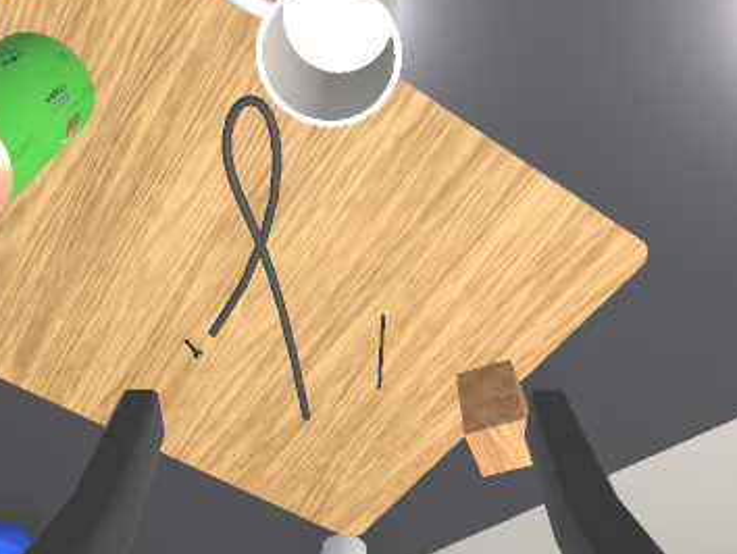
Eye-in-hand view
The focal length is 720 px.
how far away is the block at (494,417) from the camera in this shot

49.8 cm

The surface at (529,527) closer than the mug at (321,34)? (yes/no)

no

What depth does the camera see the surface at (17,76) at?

36.6 cm

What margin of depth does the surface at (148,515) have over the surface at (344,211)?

17.0 cm

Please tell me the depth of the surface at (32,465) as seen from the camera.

61.7 cm

